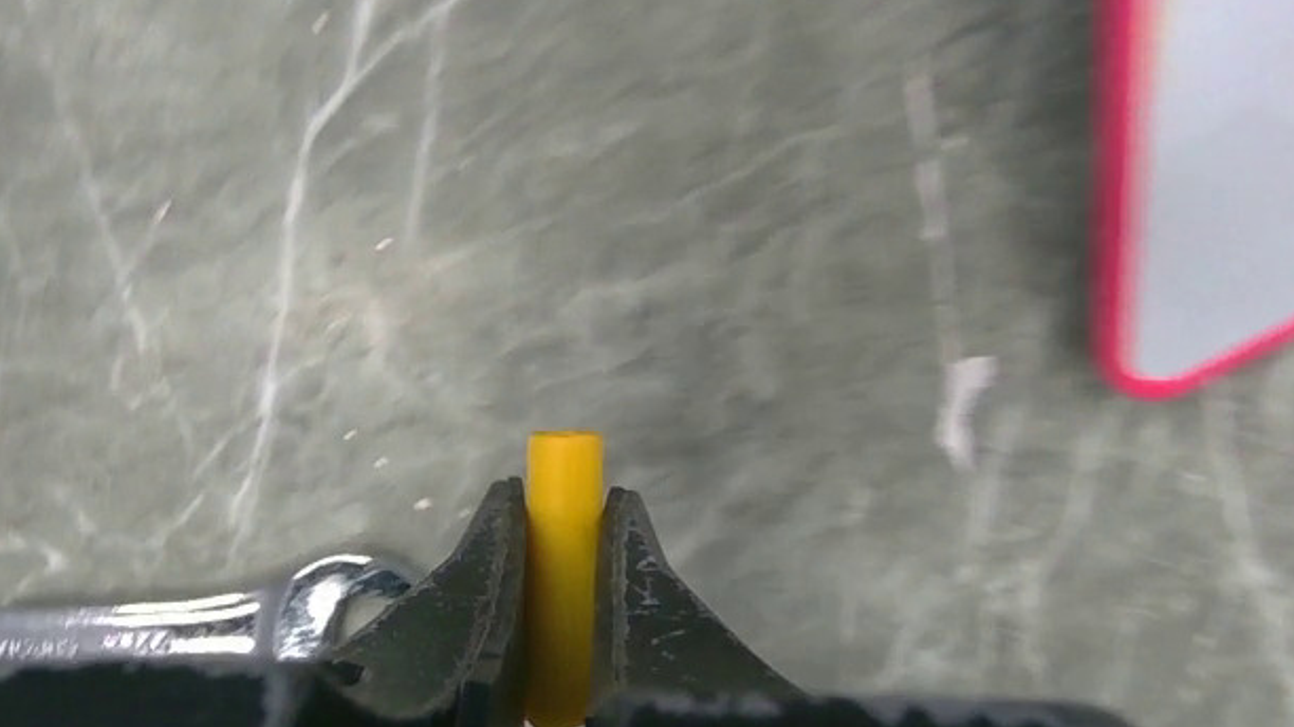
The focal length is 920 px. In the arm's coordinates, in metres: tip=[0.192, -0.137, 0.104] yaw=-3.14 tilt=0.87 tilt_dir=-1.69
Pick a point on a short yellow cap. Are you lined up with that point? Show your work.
Short yellow cap: pixel (563, 561)
Spot straight below the gripper: (542, 455)
Gap right in the image ≈ -0.005 m (as if seen from straight overhead; perspective puts the point's pixel right of the landing spot)
Gap up in the image ≈ -0.004 m
Image right, in the arm's axes = (cos(yaw), sin(yaw)) = (cos(-3.14), sin(-3.14)) = (-1.000, -0.002)
Image up, in the arm's axes = (-sin(yaw), cos(yaw)) = (0.002, -1.000)
Move = gap right × image right + gap up × image up = -0.005 × (-1.000, -0.002) + (-0.004) × (0.002, -1.000) = (0.005, 0.004) m
Goal = tip + move = (0.192, -0.137) + (0.005, 0.004) = (0.197, -0.133) m
Distance to move = √(0.005² + 0.004²) = 0.006 m
Lined up (within 0.02 m)? 0.006 < 0.02, so yes
